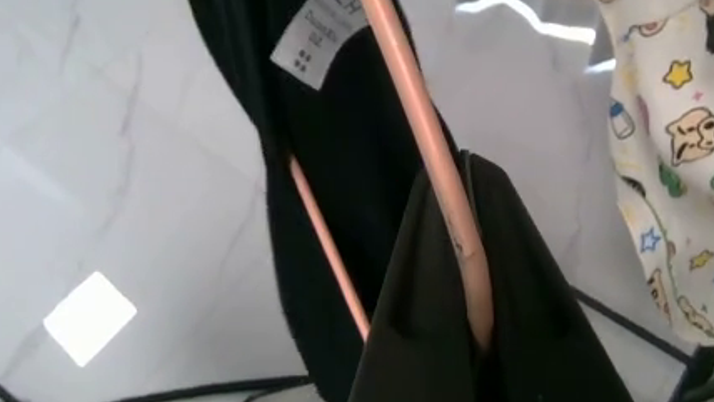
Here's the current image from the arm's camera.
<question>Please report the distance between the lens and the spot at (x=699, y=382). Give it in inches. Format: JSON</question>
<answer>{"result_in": 35.6}</answer>
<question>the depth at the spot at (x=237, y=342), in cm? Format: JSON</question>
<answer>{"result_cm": 110.2}</answer>
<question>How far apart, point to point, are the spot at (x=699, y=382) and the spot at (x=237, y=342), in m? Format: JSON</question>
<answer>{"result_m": 0.872}</answer>
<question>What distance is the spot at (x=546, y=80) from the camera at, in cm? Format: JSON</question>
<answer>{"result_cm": 126.5}</answer>
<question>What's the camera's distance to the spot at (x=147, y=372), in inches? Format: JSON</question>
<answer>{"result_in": 43.7}</answer>
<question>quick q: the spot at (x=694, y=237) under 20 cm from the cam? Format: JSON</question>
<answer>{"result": false}</answer>
